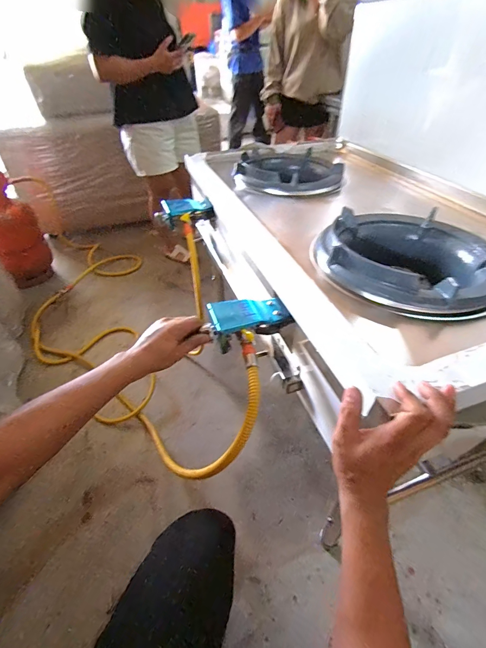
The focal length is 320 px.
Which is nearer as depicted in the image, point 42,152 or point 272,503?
point 272,503

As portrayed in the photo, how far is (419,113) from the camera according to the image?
42.92 inches

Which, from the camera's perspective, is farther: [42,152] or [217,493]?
[42,152]

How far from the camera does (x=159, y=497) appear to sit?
38.46 inches

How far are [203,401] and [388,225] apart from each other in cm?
87.3

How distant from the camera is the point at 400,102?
111.9 centimetres

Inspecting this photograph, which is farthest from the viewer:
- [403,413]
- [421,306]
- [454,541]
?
[454,541]

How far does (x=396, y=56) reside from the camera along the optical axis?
3.471 ft

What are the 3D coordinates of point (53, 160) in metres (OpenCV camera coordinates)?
(-1.238, -1.068, 2.117)

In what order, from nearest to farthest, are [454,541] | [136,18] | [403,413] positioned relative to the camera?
1. [403,413]
2. [454,541]
3. [136,18]

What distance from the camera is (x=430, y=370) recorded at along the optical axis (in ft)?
1.303

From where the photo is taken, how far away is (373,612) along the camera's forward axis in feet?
1.036

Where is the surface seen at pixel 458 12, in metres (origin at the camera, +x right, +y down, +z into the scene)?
(0.593, -0.855, 0.892)

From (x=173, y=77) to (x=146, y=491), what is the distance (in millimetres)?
1666

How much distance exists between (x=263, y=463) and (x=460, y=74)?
4.295 feet

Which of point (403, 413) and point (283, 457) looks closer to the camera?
point (403, 413)

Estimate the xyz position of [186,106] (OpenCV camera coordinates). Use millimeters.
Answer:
(-278, -1069, 1592)

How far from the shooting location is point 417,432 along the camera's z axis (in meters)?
0.335

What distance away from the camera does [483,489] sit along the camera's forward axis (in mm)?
950

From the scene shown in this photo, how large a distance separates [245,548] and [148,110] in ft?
5.685

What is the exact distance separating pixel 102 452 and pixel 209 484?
37.2cm

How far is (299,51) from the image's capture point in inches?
73.15

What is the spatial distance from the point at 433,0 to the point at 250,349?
45.57 inches
